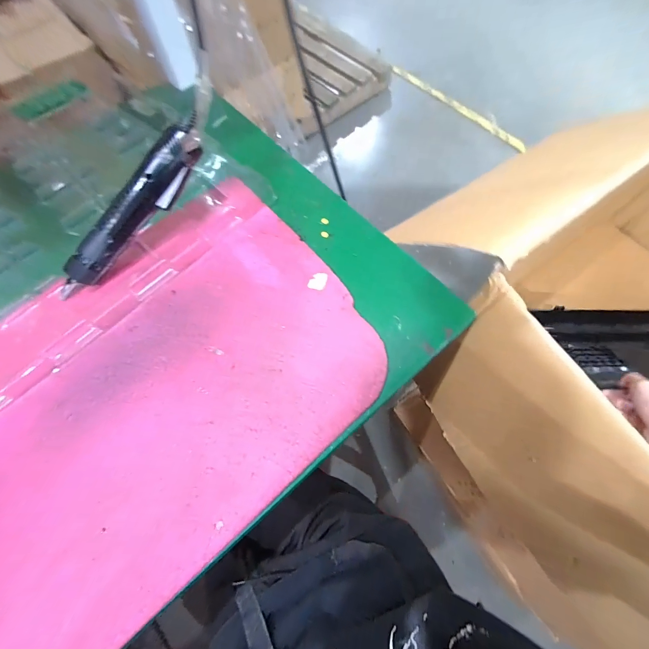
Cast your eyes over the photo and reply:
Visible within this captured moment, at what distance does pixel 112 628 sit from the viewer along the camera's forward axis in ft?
0.816

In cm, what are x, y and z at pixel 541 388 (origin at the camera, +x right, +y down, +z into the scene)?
(21.1, 6.2, 31.0)

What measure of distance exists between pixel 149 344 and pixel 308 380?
6.91 inches

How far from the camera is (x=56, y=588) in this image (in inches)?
10.24

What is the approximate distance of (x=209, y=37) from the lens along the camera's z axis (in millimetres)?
877

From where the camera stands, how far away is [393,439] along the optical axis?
1.026 metres

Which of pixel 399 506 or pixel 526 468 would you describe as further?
pixel 399 506

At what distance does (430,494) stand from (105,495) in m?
0.875

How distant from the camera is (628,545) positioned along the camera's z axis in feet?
0.975

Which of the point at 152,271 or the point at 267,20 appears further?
the point at 267,20

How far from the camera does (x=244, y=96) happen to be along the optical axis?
1067 mm

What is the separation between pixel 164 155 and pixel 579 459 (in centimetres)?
50.9

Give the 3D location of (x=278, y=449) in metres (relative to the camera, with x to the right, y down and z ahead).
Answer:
(-0.043, 0.116, 0.295)

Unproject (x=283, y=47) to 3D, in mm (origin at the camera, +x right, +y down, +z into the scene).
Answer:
(-151, -1030, 1183)

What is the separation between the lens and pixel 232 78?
3.310 feet

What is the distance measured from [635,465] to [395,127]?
167.7 centimetres

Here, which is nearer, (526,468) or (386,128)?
(526,468)

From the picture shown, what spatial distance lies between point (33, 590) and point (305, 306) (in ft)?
1.093

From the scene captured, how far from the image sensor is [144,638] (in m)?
0.836

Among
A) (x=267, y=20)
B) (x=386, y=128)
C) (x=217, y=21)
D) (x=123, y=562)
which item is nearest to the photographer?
(x=123, y=562)

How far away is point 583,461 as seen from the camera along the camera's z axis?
0.997 feet

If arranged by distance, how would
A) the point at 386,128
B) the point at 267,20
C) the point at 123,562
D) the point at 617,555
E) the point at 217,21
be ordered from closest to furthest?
the point at 123,562
the point at 617,555
the point at 217,21
the point at 267,20
the point at 386,128

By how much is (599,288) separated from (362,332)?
1.821 ft
